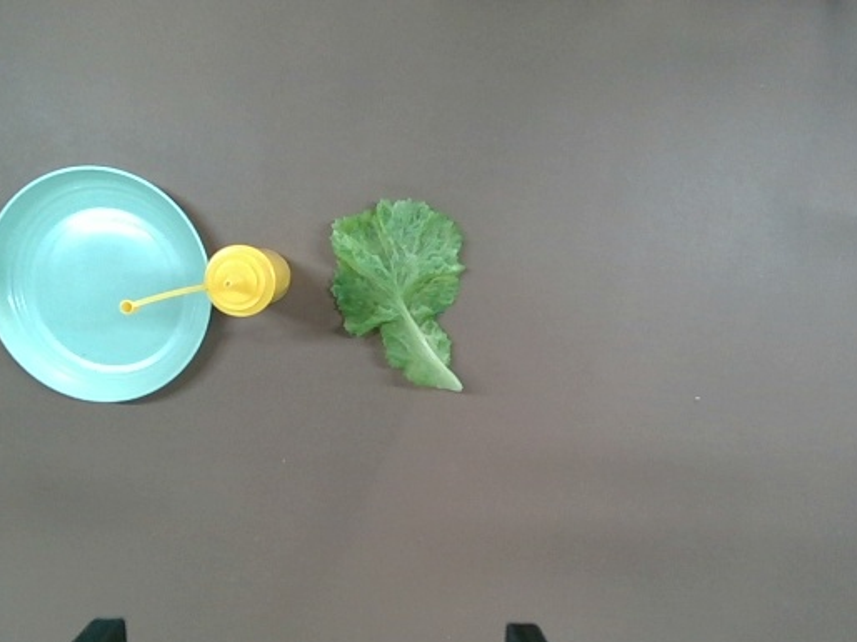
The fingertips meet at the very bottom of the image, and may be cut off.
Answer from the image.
- Looking at the image, how far left or right of the fingertips is the green lettuce leaf @ (399, 270) (cm)? Round it. Leave out the unit. Positive means right.
= 4
- Camera-to-green lettuce leaf @ (399, 270) range (cm)? Round it. Leave out the unit.
= 54
- Need the vertical delta between the gripper's pointing axis and the green lettuce leaf @ (399, 270) in gripper coordinates. Measure in cm. Round it. Leave out the unit. Count up as positive.
= 13
